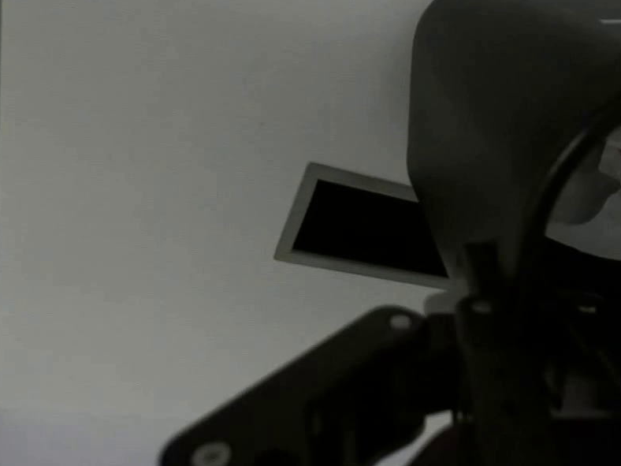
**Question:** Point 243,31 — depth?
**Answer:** Approx. 0.263 m

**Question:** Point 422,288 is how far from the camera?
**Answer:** Approx. 0.381 m

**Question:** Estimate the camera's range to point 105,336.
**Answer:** Approx. 0.382 m

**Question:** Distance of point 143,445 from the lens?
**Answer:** Approx. 0.440 m

